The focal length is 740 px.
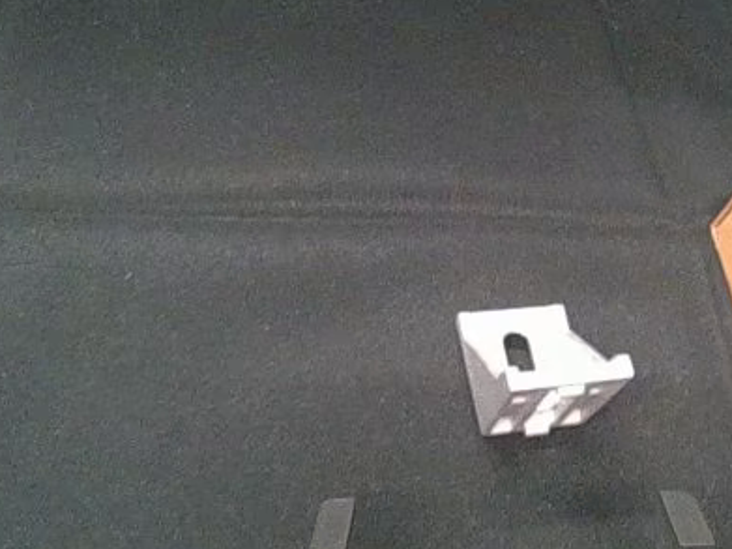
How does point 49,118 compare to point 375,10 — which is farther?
point 375,10

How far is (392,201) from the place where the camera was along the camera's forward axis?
10.18 inches

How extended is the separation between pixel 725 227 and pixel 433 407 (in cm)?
12.8

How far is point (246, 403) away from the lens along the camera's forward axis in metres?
0.22

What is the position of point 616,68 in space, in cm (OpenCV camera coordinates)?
(10.7, -8.8, 30.4)

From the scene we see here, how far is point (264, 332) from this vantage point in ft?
0.76

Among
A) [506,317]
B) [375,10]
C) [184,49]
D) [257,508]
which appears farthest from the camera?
[375,10]

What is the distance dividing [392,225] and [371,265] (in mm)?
17

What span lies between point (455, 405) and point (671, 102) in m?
0.17

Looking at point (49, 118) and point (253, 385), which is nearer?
point (253, 385)

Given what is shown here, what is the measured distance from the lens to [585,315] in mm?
243

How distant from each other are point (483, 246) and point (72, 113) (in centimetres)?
14.9

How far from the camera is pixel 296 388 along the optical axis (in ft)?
0.73

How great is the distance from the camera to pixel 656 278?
253 millimetres

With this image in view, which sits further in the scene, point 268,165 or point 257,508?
point 268,165

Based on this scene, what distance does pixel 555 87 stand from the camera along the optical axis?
29.4 centimetres

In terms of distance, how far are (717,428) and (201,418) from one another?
160 mm

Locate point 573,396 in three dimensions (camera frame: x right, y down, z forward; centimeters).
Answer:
(5.5, 3.2, 19.1)

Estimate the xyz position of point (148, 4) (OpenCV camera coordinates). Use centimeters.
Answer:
(-8.3, -10.4, 29.4)

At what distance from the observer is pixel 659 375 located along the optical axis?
23.4cm

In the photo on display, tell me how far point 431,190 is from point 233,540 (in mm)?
132

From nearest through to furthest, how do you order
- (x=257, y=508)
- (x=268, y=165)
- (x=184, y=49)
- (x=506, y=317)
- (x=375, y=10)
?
(x=257, y=508), (x=506, y=317), (x=268, y=165), (x=184, y=49), (x=375, y=10)

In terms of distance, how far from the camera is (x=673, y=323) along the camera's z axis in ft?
0.80
